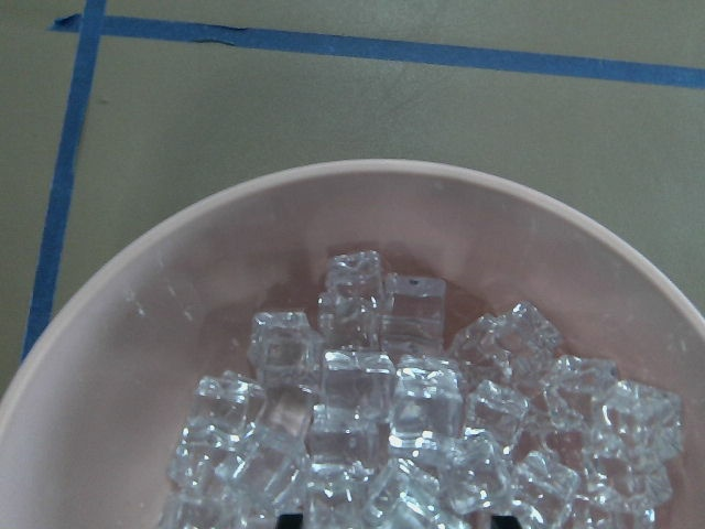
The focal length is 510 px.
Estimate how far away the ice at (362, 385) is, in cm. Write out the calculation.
True size ≈ 2.5 cm
Endpoints: (322, 383), (393, 387)
Size in pixels = √((393 − 322)² + (387 − 383)²) = 71 px
Depth = focal length × true size / size in pixels = 510 × 2.5 / 71 = 18.0 cm
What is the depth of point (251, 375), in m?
0.192
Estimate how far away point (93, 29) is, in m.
0.241
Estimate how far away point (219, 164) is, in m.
0.235
